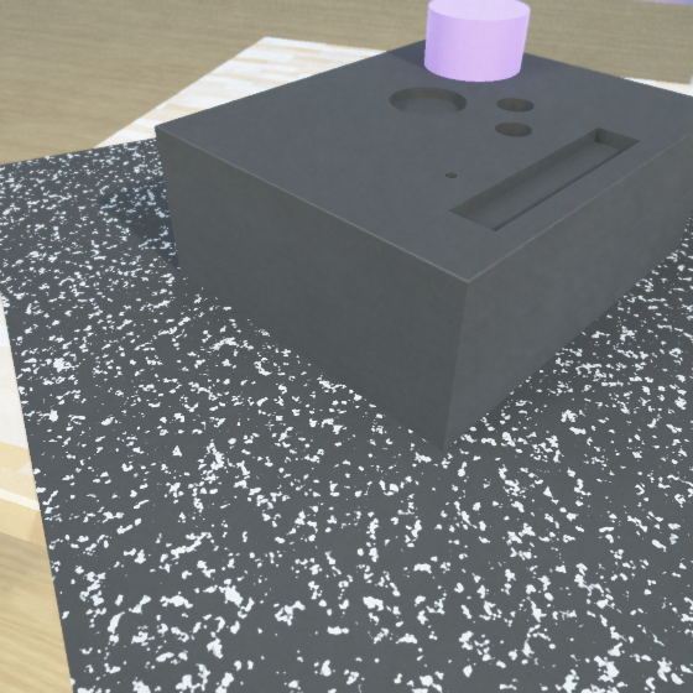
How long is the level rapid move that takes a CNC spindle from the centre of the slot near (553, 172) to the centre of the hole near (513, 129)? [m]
0.040 meters

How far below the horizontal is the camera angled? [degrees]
40 degrees

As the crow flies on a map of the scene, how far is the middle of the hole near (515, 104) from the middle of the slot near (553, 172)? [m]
0.067 meters

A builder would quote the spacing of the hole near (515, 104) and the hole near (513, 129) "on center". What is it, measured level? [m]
0.028 meters

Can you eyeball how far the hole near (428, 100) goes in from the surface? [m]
0.005 meters

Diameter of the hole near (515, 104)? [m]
0.017 meters

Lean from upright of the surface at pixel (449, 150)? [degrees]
90 degrees

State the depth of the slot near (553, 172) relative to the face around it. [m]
0.006 meters

